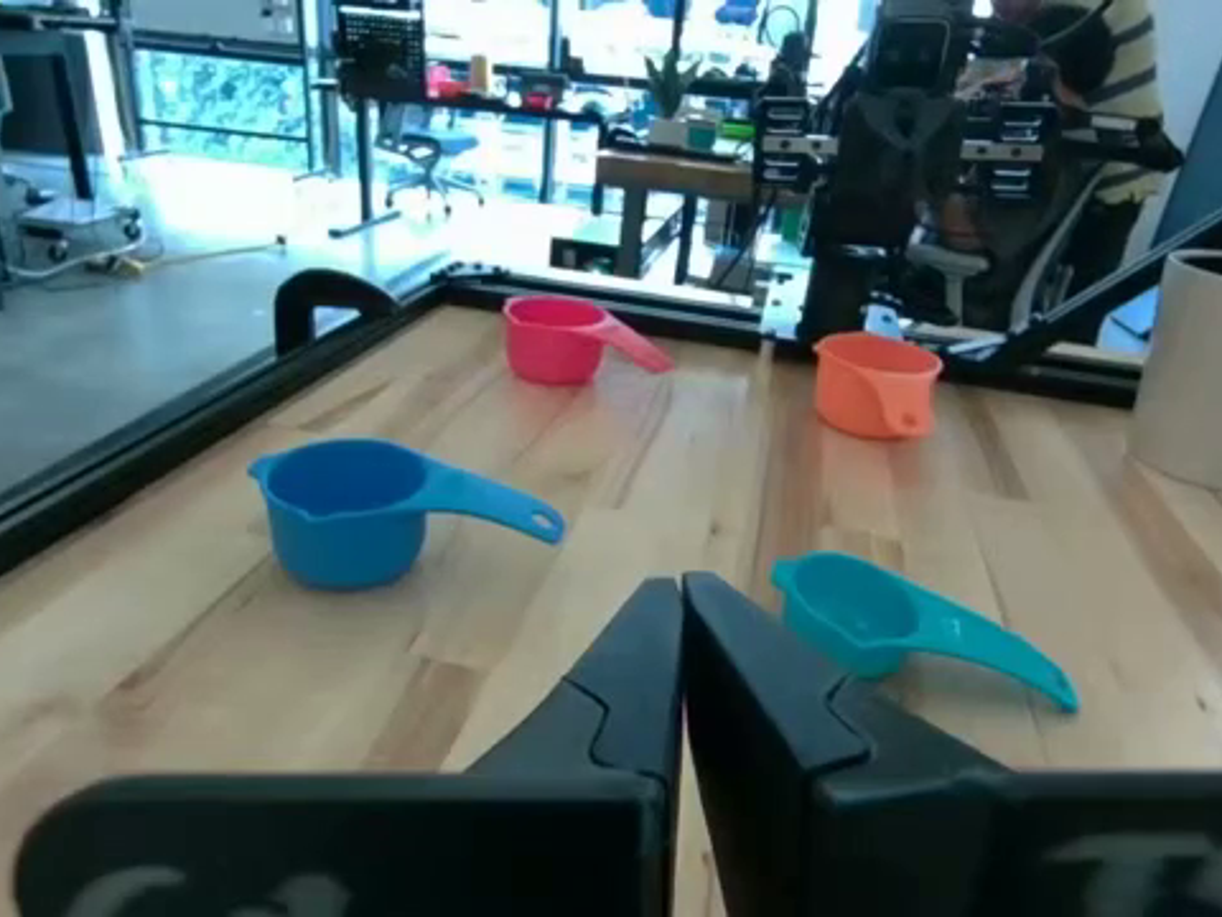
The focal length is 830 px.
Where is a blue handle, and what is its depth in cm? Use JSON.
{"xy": [467, 495], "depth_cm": 37.8}
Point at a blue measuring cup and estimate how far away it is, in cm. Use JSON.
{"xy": [329, 538], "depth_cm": 36.0}
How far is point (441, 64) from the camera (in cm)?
349.4
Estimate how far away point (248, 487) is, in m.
0.46
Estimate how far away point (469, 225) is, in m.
3.71
